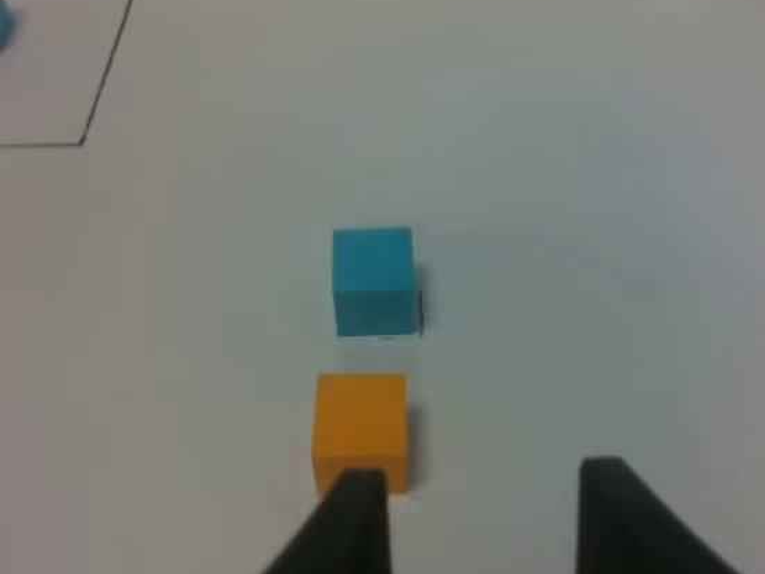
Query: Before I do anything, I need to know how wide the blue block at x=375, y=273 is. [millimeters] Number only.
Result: 39
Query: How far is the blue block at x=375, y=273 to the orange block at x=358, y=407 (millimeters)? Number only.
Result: 74
